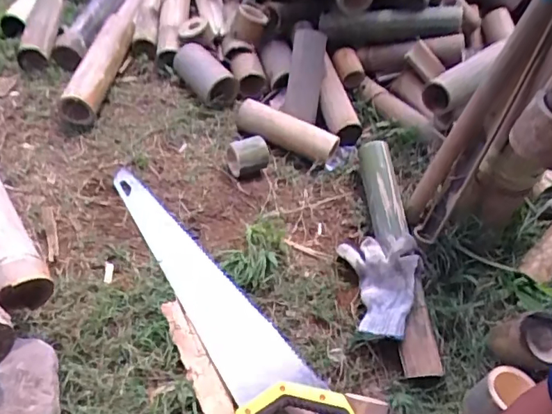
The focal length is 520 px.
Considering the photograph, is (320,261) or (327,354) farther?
(320,261)

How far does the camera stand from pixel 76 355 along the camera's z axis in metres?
0.696

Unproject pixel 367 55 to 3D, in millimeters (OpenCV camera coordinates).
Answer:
(193, -320, 1090)

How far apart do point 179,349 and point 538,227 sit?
2.189 feet

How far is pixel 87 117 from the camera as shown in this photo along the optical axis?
0.970 meters

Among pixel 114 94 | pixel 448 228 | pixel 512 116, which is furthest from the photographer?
pixel 114 94

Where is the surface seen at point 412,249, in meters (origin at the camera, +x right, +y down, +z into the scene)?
(0.212, 0.065, 0.805)

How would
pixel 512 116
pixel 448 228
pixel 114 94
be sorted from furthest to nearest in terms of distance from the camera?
pixel 114 94
pixel 448 228
pixel 512 116

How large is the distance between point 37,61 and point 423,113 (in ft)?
2.619

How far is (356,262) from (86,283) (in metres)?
0.414

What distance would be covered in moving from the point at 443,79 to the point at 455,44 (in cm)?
22.8

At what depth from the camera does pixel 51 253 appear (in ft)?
2.551

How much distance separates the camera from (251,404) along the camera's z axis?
0.687 m

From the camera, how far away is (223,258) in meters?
0.813

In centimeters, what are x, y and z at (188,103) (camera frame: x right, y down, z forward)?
(-17.6, -20.7, 103.4)

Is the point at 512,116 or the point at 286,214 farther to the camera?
the point at 286,214

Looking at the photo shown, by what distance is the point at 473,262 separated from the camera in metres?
0.864

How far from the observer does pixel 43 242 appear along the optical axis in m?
0.786

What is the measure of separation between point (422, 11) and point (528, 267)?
1.784ft

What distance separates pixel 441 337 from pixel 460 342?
3.9cm

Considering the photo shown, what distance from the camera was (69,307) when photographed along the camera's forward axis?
733 millimetres

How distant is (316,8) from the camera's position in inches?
49.17

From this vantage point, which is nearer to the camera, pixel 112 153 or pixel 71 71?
pixel 112 153
